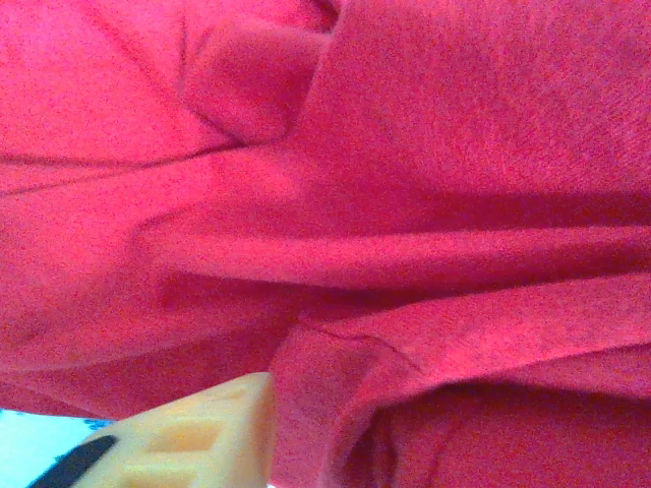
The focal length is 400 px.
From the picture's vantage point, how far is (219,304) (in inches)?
5.65

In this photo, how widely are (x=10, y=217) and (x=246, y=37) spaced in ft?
0.365

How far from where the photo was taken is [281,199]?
0.147m

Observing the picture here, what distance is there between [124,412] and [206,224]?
0.074 m

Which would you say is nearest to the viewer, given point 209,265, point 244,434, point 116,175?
point 244,434

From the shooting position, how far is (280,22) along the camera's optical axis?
174 millimetres

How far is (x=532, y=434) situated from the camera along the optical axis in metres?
0.062

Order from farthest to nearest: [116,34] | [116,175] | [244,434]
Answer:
[116,34] > [116,175] > [244,434]

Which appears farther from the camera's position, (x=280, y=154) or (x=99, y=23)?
(x=99, y=23)

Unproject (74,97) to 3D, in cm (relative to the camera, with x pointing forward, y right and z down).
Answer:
(17.8, -11.6, -6.7)

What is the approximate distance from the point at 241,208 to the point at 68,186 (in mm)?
69

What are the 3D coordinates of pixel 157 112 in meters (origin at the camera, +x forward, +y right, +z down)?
(0.179, -0.078, -0.060)

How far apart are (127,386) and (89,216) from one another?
0.066m

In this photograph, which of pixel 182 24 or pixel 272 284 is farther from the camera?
pixel 182 24

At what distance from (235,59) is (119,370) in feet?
0.410

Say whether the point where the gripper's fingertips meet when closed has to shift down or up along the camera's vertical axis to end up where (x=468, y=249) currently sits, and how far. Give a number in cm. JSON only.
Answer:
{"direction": "up", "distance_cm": 3.3}

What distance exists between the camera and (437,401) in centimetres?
7.3

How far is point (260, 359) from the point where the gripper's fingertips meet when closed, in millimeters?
54

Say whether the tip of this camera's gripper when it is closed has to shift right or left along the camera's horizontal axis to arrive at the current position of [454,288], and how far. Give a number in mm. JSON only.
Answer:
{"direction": "right", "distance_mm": 30}

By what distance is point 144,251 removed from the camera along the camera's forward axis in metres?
0.149

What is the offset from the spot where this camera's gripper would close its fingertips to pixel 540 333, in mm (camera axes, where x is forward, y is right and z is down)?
(-28, 34, -19)

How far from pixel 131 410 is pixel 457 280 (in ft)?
0.401

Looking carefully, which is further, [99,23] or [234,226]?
[99,23]

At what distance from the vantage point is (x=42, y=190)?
6.02 inches

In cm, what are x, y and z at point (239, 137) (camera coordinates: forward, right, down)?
(17.0, -3.8, -4.6)

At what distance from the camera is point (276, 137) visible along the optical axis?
161 mm

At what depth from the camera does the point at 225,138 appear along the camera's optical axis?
0.573 feet
